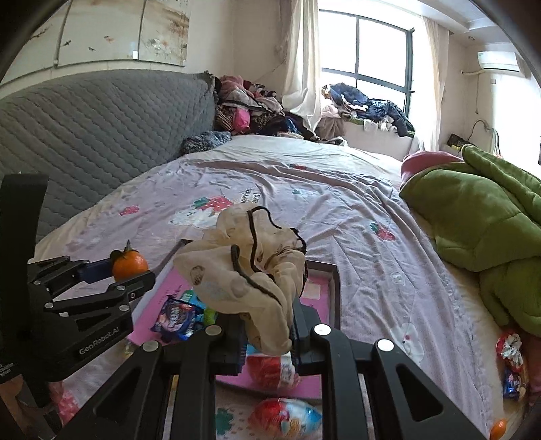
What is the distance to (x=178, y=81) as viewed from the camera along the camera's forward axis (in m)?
1.00

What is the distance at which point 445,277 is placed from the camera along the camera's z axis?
0.33 m

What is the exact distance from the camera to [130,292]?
130 mm

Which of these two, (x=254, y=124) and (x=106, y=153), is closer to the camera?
(x=106, y=153)

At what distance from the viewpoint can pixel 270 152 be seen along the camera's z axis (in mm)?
1070

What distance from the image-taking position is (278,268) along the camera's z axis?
103 mm

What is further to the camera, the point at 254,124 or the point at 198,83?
the point at 254,124

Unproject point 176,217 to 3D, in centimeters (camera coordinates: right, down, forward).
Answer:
(-23.6, -5.0, 49.3)

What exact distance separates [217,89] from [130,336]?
6.218ft

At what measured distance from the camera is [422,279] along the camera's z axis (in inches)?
13.36

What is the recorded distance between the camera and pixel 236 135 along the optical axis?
1490mm

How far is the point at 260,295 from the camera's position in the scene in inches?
3.03

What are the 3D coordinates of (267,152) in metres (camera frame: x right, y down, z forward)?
(-0.006, -0.460, 1.069)

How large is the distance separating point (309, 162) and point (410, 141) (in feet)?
7.18

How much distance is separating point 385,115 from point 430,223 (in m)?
2.33

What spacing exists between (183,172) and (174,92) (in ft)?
2.41

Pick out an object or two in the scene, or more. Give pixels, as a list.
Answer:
- green blanket (480, 217)

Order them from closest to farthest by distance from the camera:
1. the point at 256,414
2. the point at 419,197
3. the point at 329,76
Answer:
the point at 256,414 < the point at 419,197 < the point at 329,76
